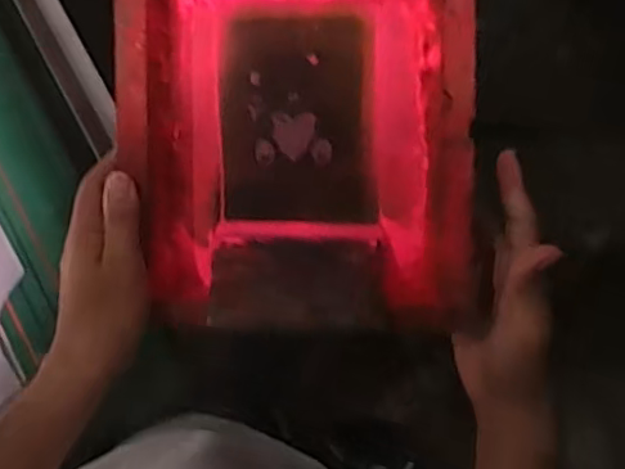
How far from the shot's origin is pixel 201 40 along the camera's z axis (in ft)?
1.655

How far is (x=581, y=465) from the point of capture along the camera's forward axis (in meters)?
0.954

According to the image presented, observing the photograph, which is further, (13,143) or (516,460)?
(13,143)

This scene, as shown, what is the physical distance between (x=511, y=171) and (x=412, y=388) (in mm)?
467

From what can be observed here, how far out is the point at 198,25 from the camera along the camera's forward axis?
1.649 feet

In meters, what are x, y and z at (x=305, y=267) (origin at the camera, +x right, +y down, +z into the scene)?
(-0.005, 0.021, 0.478)

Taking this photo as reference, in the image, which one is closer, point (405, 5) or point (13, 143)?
point (405, 5)

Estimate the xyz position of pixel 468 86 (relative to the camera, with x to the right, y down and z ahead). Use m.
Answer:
(0.102, -0.097, 0.474)

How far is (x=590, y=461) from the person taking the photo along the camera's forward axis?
3.137ft

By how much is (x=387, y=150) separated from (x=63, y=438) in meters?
0.295

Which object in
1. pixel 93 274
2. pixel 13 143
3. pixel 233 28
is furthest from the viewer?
pixel 13 143

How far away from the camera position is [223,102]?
513mm

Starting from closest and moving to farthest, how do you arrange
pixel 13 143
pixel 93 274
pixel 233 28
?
pixel 93 274 → pixel 233 28 → pixel 13 143

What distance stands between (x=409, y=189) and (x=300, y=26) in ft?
0.468

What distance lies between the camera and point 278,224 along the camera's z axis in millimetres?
523

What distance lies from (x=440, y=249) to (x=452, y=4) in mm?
163

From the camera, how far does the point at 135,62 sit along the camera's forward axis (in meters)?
0.464

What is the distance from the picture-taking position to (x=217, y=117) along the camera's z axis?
1.690 ft

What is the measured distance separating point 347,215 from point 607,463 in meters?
0.607

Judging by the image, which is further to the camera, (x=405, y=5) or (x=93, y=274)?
(x=405, y=5)

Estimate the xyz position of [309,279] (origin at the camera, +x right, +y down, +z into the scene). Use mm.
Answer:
(-3, 29, 473)

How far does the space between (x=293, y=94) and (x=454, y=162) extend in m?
0.123

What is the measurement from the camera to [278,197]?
52.9 cm
